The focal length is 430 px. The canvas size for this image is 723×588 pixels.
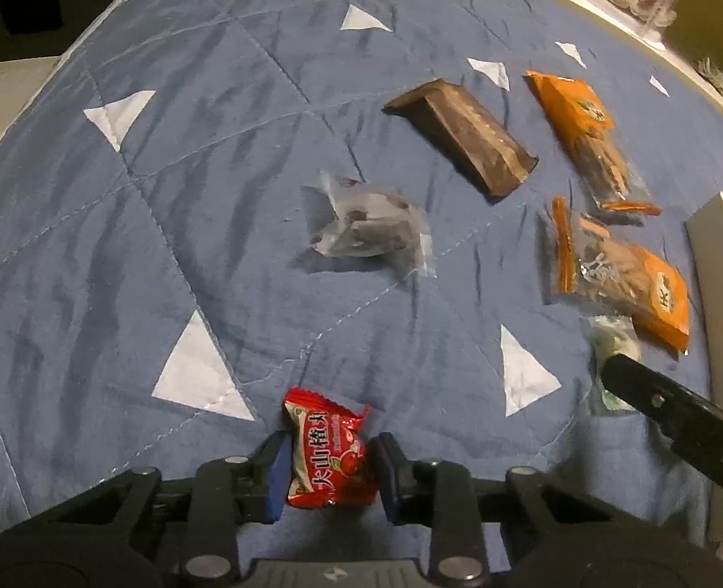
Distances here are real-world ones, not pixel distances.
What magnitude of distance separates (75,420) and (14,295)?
0.064m

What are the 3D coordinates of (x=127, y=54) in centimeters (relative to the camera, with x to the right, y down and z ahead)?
(-14.3, -15.7, 21.0)

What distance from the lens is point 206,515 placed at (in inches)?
2.77

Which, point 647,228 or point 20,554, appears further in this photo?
point 647,228

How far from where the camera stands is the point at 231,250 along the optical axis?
174mm

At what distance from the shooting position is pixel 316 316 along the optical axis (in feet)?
0.577

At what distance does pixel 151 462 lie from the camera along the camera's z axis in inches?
5.15

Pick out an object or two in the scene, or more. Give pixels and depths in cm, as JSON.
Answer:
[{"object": "blue quilt", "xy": [221, 166], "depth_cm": 18.8}, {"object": "small red candy packet", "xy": [330, 455], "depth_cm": 14.0}]

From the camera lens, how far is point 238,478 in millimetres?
99

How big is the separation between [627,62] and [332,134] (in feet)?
1.423

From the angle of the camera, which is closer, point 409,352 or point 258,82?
point 409,352

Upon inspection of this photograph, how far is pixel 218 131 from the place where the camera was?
0.196 metres

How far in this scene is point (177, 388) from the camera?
0.477 feet

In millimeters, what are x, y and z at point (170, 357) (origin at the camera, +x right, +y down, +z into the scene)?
(-72, 23, 149)

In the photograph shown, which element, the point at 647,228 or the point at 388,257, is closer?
the point at 388,257

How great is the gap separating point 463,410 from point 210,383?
0.107 meters

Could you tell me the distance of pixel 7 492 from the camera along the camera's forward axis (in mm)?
106

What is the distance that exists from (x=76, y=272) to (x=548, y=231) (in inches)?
9.82
